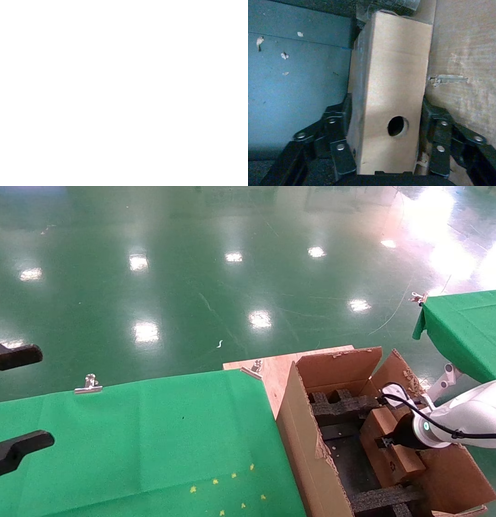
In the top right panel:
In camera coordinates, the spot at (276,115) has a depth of 245 mm.
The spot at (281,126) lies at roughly 250 mm from the camera.
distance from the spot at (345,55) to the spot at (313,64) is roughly 47 mm
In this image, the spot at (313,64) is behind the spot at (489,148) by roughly 157 mm.
